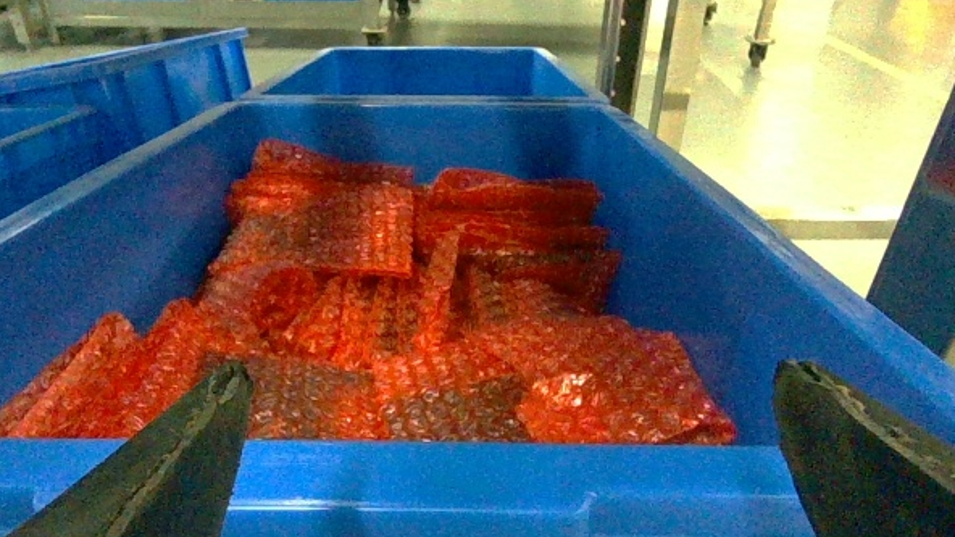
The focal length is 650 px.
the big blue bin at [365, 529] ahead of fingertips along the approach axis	16 millimetres
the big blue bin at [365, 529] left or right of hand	Left
